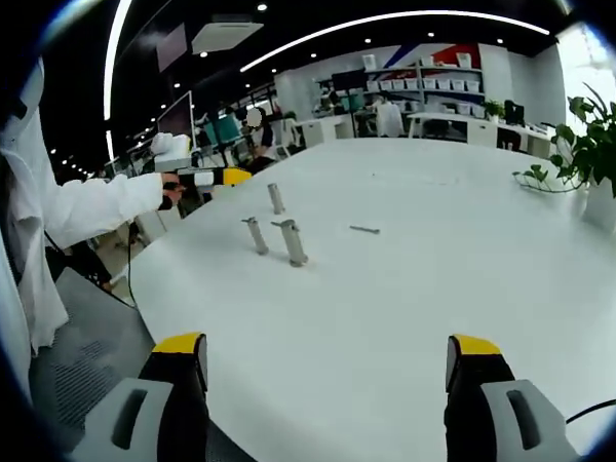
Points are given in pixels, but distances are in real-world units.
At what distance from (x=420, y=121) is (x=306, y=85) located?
140.72 inches

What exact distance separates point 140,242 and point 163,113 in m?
2.87

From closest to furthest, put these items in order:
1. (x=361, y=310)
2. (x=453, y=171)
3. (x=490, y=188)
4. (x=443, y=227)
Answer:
(x=361, y=310) < (x=443, y=227) < (x=490, y=188) < (x=453, y=171)

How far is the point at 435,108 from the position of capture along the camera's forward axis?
148.57 inches

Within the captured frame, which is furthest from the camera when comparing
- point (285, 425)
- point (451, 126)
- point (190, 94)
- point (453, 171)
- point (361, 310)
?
point (451, 126)

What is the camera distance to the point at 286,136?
3454mm

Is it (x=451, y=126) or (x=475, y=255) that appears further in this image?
(x=451, y=126)

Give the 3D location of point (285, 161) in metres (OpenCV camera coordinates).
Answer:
(-0.096, -0.301, 0.910)

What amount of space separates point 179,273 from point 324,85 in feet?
20.43

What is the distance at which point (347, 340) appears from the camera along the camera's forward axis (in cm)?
18.8

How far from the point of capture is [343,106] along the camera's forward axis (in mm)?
3685

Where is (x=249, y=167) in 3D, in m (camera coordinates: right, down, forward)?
(-0.680, -0.744, 2.420)

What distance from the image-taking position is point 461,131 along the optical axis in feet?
9.72

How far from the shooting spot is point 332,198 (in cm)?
47.1

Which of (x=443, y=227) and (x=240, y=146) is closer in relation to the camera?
(x=443, y=227)

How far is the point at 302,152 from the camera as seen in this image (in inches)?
39.90

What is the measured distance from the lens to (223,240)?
41.9 cm

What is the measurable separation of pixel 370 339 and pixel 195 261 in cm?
34.1

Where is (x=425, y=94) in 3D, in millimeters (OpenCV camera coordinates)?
(2666, -3209, 3778)

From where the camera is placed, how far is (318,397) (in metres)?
0.14

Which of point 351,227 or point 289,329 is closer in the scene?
point 289,329

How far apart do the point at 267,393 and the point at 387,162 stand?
66.4cm

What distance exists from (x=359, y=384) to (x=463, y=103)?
5.49 meters
